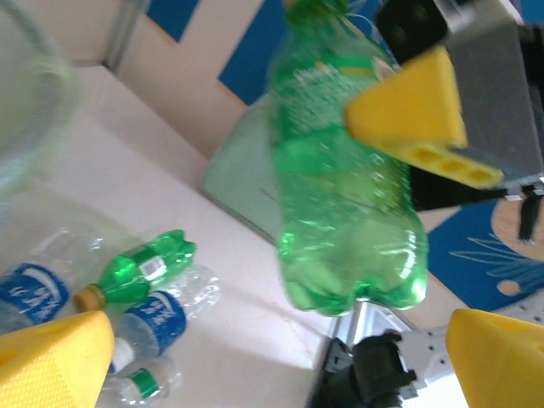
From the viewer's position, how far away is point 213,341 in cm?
45.2

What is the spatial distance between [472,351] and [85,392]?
0.319 ft

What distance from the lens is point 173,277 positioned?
43.0cm

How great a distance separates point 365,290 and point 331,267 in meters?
0.018

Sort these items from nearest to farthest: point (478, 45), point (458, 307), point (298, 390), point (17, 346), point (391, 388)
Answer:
1. point (17, 346)
2. point (478, 45)
3. point (391, 388)
4. point (298, 390)
5. point (458, 307)

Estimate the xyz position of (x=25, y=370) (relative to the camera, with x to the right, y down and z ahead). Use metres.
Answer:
(-0.048, 0.032, 0.064)

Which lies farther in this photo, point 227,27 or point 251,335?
point 227,27

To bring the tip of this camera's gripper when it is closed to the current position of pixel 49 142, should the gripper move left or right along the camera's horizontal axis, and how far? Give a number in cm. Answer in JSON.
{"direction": "left", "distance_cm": 11.2}

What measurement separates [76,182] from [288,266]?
1.530ft

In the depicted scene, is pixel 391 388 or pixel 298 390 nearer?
pixel 391 388

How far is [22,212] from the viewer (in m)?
0.415

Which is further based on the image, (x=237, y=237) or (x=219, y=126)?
(x=219, y=126)

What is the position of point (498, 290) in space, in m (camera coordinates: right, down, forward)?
(0.455, 0.174, 0.666)

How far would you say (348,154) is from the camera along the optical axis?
127 mm

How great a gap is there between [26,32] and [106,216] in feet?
1.051

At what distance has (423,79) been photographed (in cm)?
11.0

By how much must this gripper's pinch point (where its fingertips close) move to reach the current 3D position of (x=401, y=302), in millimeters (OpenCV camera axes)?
(50, 5, 40)

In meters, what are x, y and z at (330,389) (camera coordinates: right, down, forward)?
(0.083, 0.267, 0.475)

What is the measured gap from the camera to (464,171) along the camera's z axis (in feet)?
0.404

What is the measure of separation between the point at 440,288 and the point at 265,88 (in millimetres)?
562

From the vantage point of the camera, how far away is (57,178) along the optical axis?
47.5cm

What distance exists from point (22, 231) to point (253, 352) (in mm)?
337

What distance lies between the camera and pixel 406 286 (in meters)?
0.130

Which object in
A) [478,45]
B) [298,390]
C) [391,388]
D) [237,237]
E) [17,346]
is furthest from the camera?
[237,237]

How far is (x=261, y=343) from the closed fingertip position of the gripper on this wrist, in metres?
0.437

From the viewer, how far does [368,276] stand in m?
0.127

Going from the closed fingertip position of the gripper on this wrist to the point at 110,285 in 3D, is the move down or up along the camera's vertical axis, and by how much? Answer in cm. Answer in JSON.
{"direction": "down", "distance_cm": 5.7}
